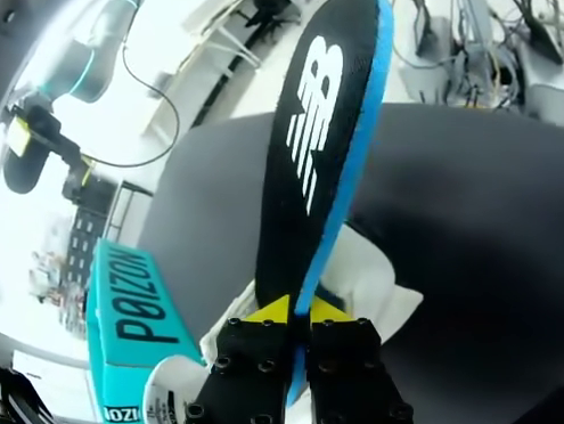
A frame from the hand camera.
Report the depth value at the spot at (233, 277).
Approximately 12.4 inches.
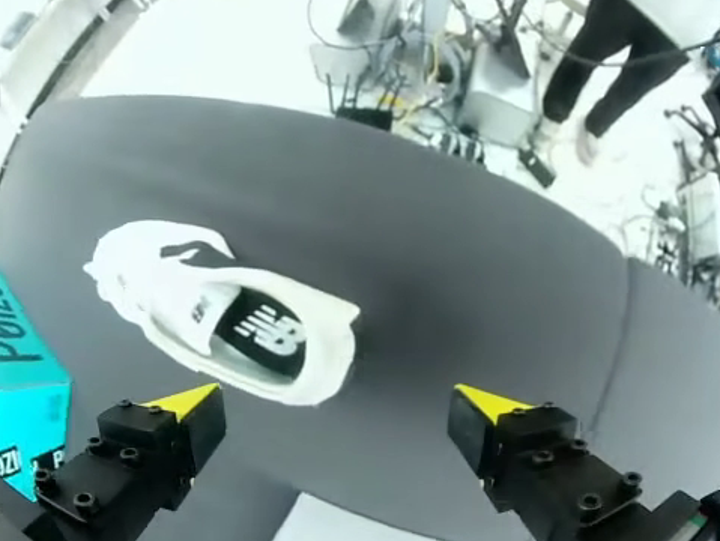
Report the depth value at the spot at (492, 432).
Approximately 3.1 inches.
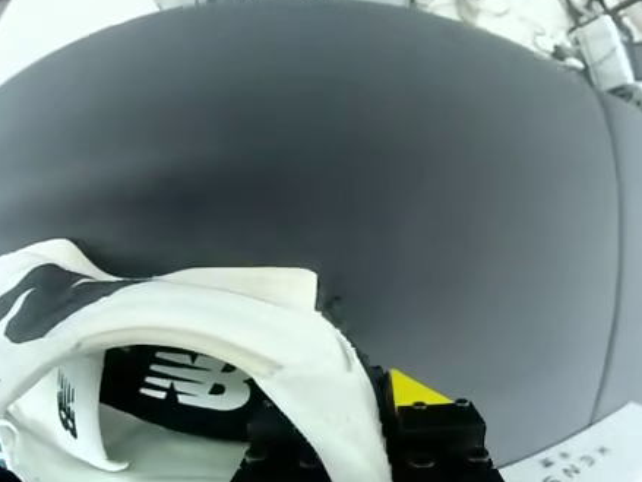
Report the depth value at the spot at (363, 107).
Approximately 6.5 inches.
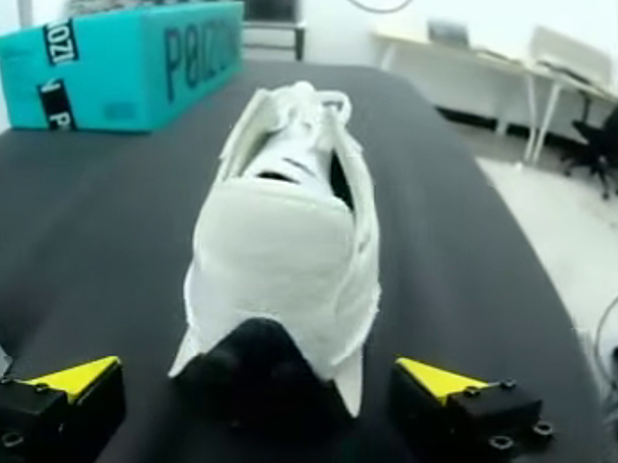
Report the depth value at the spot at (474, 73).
Approximately 113.0 inches.
